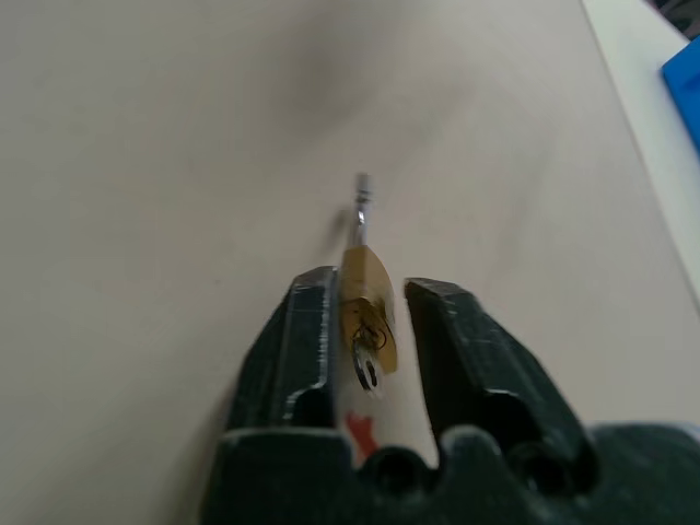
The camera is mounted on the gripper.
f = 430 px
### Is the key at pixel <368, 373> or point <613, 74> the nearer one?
The nearer one is the key at pixel <368, 373>.

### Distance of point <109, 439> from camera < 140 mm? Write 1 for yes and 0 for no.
1

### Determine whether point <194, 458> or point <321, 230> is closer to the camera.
Should be point <194, 458>.

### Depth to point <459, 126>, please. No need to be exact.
It's roughly 192 mm from the lens.

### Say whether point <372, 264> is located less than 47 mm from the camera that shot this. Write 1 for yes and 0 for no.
0

